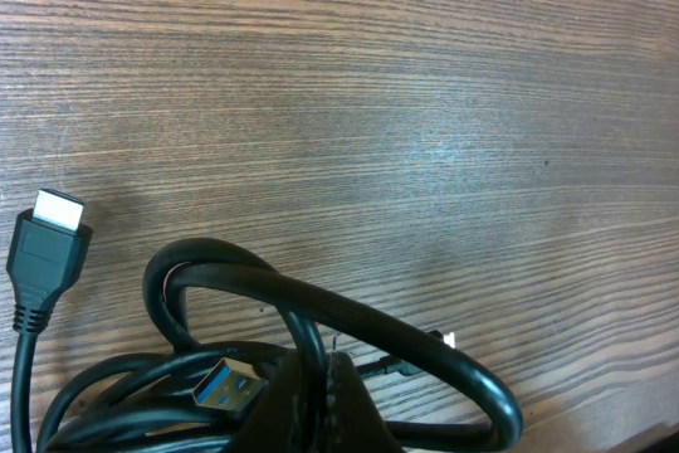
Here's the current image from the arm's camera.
Would the hand remain short of the black plug at (49, 237) following a 2 inches forward move along its axis? Yes or no?
no
In image terms, is the black plug at (49, 237) left of the end effector? Yes or no?
yes
